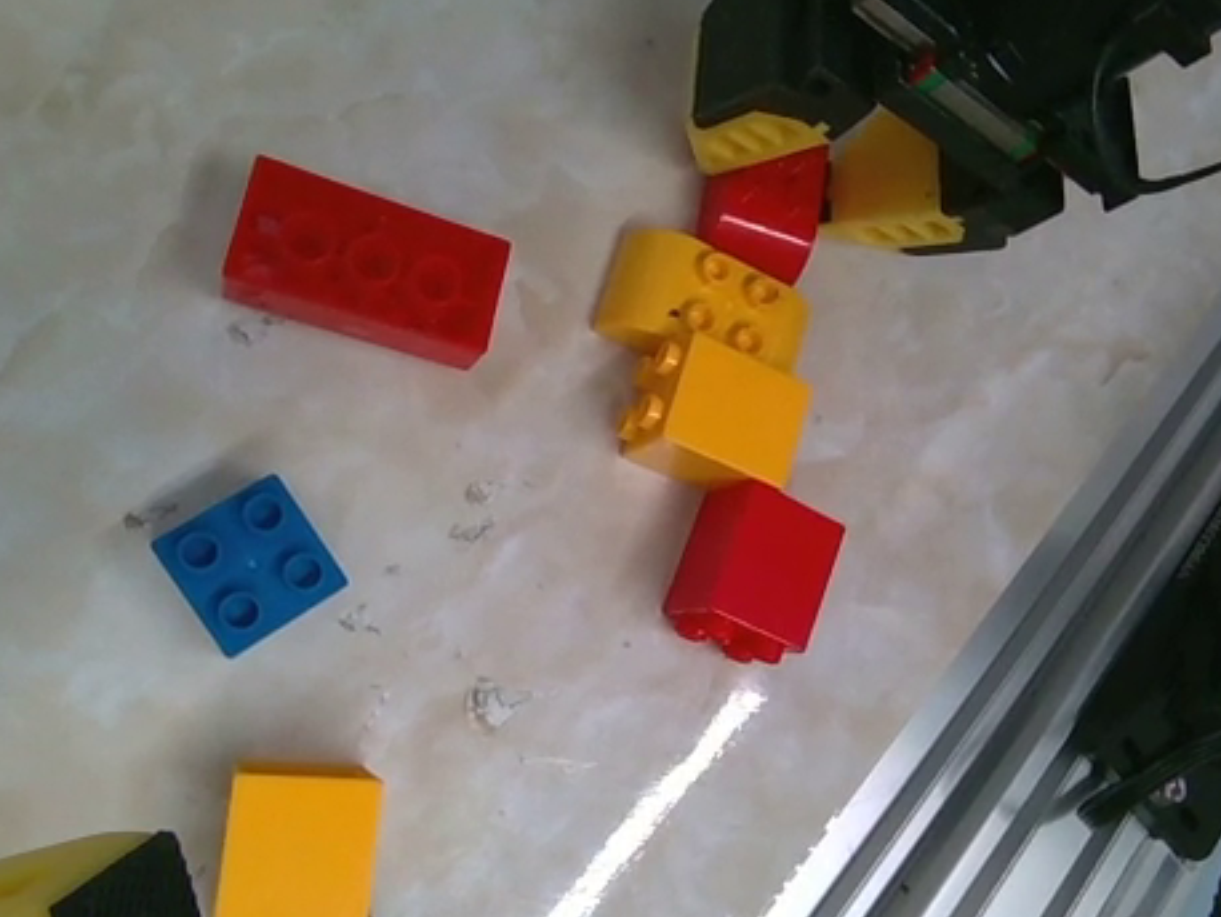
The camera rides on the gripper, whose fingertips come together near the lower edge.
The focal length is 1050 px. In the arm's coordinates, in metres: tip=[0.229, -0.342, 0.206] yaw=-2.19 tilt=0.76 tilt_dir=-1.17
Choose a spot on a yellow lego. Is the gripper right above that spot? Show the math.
Yellow lego: at (299, 865)
Spot straight below the gripper: (377, 769)
Gap right in the picture ~ -0.017 m
Gap up in the picture ~ -0.019 m
Picture right, in the arm's axes = (cos(yaw), sin(yaw)) = (cos(-2.19), sin(-2.19)) = (-0.580, -0.814)
Picture up, in the arm's axes = (-sin(yaw), cos(yaw)) = (0.814, -0.580)
Move = gap right * picture right + gap up * picture up = -0.017 * (-0.580, -0.814) + (-0.019) * (0.814, -0.580) = (-0.006, 0.025) m
Goal = tip + move = (0.229, -0.342) + (-0.006, 0.025) = (0.223, -0.317) m
Distance to move = sqrt((-0.006)**2 + 0.025**2) = 0.026 m
Lined up (within 0.02 m)? 0.026 >= 0.02, so no
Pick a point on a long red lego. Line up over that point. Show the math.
Long red lego: at (366, 262)
Spot straight below the gripper: (377, 769)
Gap right in the picture ~ -0.010 m
Gap up in the picture ~ 0.121 m
Picture right, in the arm's axes = (cos(yaw), sin(yaw)) = (cos(-2.19), sin(-2.19)) = (-0.580, -0.814)
Picture up, in the arm's axes = (-sin(yaw), cos(yaw)) = (0.814, -0.580)
Move = gap right * picture right + gap up * picture up = -0.010 * (-0.580, -0.814) + 0.121 * (0.814, -0.580) = (0.104, -0.062) m
Goal = tip + move = (0.229, -0.342) + (0.104, -0.062) = (0.333, -0.404) m
Distance to move = sqrt(0.104**2 + (-0.062)**2) = 0.121 m
Already lined up (within 0.02 m)? 0.121 >= 0.02, so no
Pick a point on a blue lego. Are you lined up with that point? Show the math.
Blue lego: at (251, 566)
Spot straight below the gripper: (377, 769)
Gap right in the picture ~ -0.031 m
Gap up in the picture ~ 0.045 m
Picture right, in the arm's axes = (cos(yaw), sin(yaw)) = (cos(-2.19), sin(-2.19)) = (-0.580, -0.814)
Picture up, in the arm's axes = (-sin(yaw), cos(yaw)) = (0.814, -0.580)
Move = gap right * picture right + gap up * picture up = -0.031 * (-0.580, -0.814) + 0.045 * (0.814, -0.580) = (0.055, -0.001) m
Goal = tip + move = (0.229, -0.342) + (0.055, -0.001) = (0.284, -0.343) m
Distance to move = sqrt(0.055**2 + (-0.001)**2) = 0.055 m
Lined up (within 0.02 m)? 0.055 >= 0.02, so no
